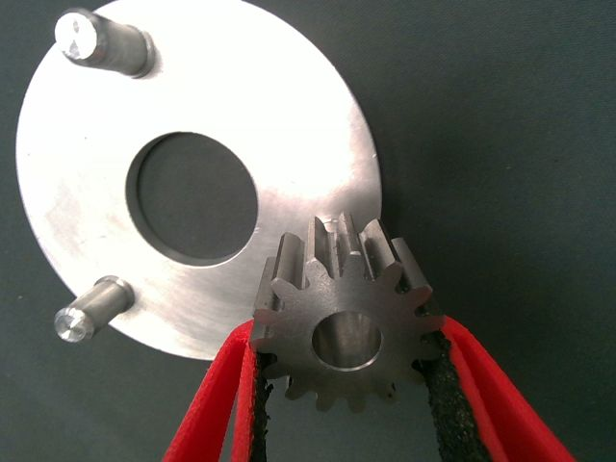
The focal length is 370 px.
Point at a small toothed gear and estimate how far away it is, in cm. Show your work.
Location: (372, 298)
Edge pixels: (258, 350), (424, 279)
Apparent size = √((424 − 258)² + (350 − 279)²) = 181 px
Actual size ≈ 3.8 cm
Depth = focal length × actual size ÷ apparent size = 370 × 3.8 ÷ 181 = 7.8 cm
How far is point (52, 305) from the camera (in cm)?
16.3
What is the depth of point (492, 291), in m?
0.14
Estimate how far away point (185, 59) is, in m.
0.12
